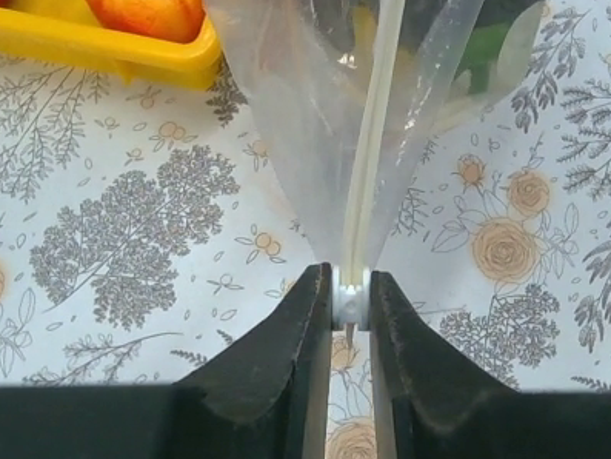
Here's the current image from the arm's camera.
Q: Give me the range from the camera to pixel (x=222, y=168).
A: 381 millimeters
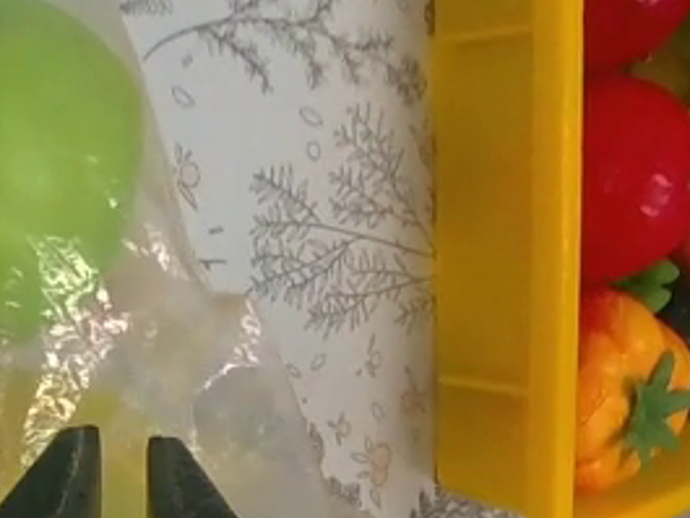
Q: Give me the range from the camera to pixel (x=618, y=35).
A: 379 millimeters
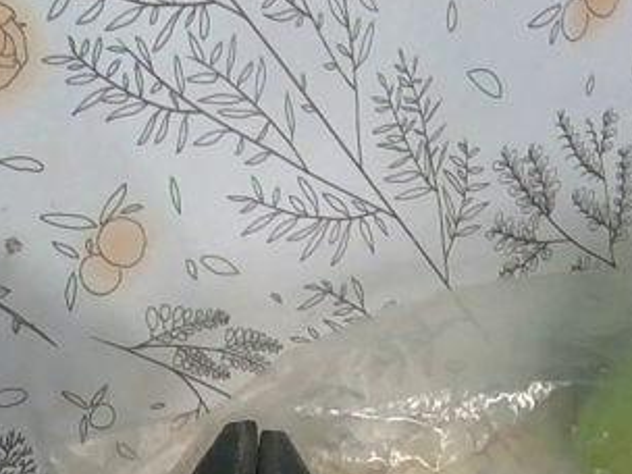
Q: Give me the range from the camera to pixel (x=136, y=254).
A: 160 millimeters
